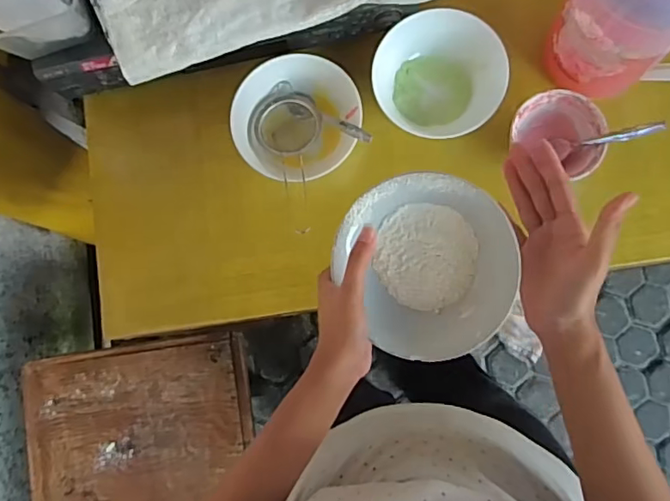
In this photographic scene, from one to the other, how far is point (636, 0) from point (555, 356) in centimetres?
30.3

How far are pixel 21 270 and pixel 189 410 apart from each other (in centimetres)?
50.1

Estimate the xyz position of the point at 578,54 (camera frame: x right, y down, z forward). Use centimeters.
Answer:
(25.0, -20.1, 56.8)

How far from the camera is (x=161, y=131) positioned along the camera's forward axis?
0.673 metres

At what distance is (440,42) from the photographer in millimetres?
633

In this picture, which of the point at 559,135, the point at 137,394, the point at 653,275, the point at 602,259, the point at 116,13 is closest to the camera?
the point at 602,259

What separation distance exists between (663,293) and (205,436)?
110.5 centimetres

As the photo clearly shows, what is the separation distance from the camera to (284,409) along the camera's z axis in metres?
0.420

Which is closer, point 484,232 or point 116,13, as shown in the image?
point 484,232

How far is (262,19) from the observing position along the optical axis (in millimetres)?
539

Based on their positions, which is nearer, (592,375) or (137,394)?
(592,375)

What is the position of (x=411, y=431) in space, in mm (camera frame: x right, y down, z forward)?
(68, 160, 488)

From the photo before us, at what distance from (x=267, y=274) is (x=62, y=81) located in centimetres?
31.7

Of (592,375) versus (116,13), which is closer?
(592,375)

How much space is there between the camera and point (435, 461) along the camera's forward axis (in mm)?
446

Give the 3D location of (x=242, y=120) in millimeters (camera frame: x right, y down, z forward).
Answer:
(-106, -149, 636)

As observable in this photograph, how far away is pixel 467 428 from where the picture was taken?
1.638 feet

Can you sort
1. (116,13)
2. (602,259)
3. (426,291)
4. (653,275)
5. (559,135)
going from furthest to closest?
(653,275), (559,135), (116,13), (426,291), (602,259)

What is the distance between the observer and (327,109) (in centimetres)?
65.2

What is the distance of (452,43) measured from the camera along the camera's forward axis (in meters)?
0.632

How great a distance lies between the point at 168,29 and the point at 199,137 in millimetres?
153

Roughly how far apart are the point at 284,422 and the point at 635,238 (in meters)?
0.455

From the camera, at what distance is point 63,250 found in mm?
1270
